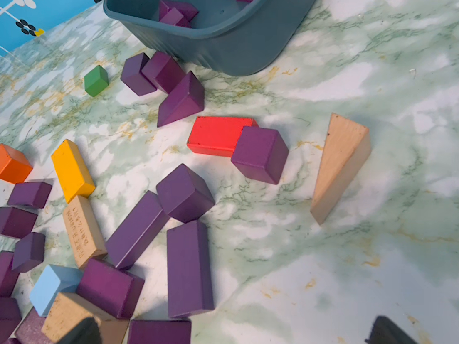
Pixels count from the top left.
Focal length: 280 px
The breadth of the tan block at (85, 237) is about 3.1 centimetres.
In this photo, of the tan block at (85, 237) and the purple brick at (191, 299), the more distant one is the tan block.
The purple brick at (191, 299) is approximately 3.2 centimetres in width.
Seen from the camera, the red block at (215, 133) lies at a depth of 23.9 centimetres.
